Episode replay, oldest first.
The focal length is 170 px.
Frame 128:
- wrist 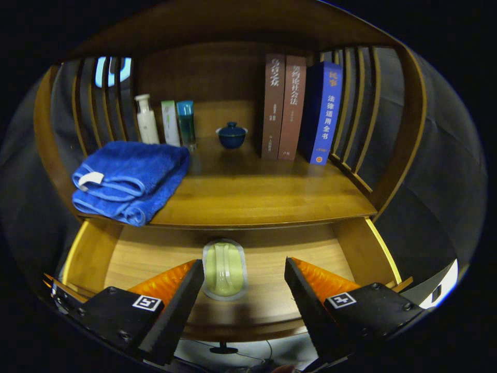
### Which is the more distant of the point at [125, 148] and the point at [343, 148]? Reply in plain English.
Between the point at [343, 148] and the point at [125, 148], the one that lies farther from the camera is the point at [343, 148].

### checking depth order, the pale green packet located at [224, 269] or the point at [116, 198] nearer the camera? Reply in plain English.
Measured from the camera, the closer of the pale green packet located at [224, 269] and the point at [116, 198] is the point at [116, 198].

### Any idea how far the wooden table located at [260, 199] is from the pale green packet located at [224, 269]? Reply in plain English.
The pale green packet located at [224, 269] lies at a distance from the wooden table located at [260, 199] of about 14.1 cm.

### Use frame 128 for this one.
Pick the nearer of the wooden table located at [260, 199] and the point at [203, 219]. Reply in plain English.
Between the wooden table located at [260, 199] and the point at [203, 219], the one closer to the camera is the point at [203, 219].

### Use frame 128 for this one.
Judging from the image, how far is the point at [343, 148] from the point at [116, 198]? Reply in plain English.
The estimated distance from the point at [116, 198] to the point at [343, 148] is 42.0 cm.

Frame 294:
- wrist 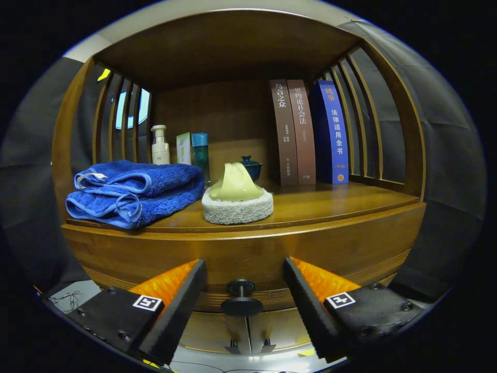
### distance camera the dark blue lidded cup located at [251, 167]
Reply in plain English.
Relative to the camera, the dark blue lidded cup located at [251, 167] sits at a depth of 35.6 cm.

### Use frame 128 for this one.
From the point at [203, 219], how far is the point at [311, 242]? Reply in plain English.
Measured point to point, the point at [203, 219] and the point at [311, 242] are 22.0 cm apart.

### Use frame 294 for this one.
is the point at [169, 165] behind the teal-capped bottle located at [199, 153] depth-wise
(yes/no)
No

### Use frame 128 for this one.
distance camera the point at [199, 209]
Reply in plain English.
Looking through the camera, the point at [199, 209] is about 22.6 cm away.

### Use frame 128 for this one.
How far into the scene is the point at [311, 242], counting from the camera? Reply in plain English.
The z-distance from the camera to the point at [311, 242] is 30.3 cm.

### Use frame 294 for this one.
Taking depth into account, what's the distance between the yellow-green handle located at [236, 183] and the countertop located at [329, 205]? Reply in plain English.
Straight-line distance, the yellow-green handle located at [236, 183] to the countertop located at [329, 205]: 11.1 cm.

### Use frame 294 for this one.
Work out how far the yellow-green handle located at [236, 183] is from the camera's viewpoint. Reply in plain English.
The scene depth at the yellow-green handle located at [236, 183] is 15.5 cm.

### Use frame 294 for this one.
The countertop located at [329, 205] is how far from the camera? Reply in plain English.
In camera coordinates, the countertop located at [329, 205] has a depth of 18.0 cm.

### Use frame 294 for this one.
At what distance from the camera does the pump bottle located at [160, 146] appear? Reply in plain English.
The distance from the camera to the pump bottle located at [160, 146] is 35.0 cm.

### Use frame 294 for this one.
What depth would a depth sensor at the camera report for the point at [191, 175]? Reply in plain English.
The picture puts the point at [191, 175] at a depth of 24.3 cm.

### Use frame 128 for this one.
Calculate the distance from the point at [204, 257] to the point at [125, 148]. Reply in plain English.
From the point at [204, 257] to the point at [125, 148] it is 27.4 cm.

